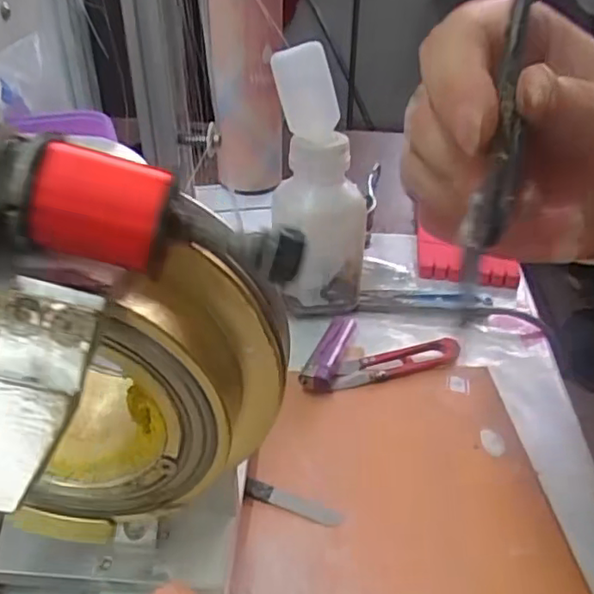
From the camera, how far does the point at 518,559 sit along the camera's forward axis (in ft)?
0.981

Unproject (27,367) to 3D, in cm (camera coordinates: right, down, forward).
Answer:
(-5.9, 1.5, 13.3)

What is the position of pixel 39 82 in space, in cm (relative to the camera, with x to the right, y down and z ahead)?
(-24.4, -20.3, 57.9)

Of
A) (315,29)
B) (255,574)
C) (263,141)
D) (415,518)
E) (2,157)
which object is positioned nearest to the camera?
(2,157)

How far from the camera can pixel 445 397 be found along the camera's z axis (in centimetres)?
38.6

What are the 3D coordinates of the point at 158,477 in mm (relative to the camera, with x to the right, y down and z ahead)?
(-42, 55, 187)

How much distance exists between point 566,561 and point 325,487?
12.3 cm

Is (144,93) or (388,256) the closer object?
(144,93)

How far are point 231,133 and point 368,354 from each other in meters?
0.261

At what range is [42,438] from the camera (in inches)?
5.06

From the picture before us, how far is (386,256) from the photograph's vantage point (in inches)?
20.58

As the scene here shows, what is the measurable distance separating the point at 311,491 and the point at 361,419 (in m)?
0.060

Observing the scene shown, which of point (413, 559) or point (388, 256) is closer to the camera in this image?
point (413, 559)

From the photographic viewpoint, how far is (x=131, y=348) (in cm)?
15.8

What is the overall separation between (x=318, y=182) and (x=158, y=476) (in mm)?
259

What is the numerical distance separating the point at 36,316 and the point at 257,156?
481 millimetres

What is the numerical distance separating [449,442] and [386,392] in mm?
51

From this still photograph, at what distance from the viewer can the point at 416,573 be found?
291 mm

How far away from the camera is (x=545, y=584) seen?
28.8 centimetres

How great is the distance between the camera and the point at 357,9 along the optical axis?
1.822 meters

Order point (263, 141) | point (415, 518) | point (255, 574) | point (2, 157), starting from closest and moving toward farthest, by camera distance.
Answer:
point (2, 157)
point (255, 574)
point (415, 518)
point (263, 141)

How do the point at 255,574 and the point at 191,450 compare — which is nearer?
the point at 191,450

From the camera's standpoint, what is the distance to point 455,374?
404 millimetres
